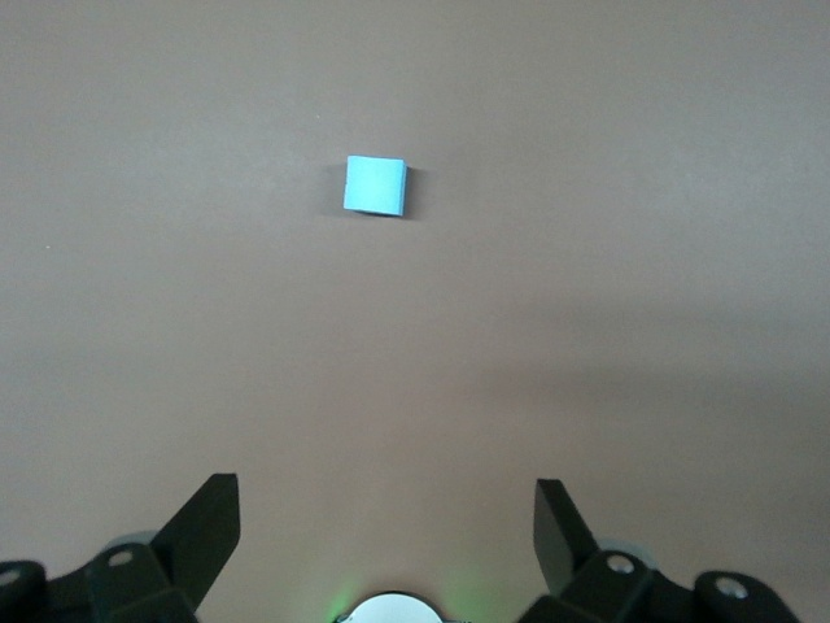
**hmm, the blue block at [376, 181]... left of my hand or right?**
Left.

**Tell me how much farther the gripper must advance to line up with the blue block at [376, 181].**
15.8 in.

